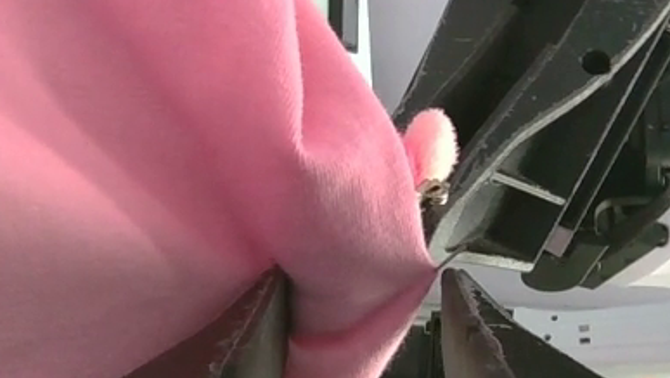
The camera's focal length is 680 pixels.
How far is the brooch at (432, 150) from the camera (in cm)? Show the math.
True span ~ 2.2 cm
Edge pixels: (423, 111), (446, 203)
Span in pixels = sqrt((446 - 423)**2 + (203 - 111)**2) = 95 px
Depth = focal length * true span / span in pixels = 680 * 2.2 / 95 = 15.7 cm
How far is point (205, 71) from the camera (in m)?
0.123
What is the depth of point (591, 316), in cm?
52.3
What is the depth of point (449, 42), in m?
0.189
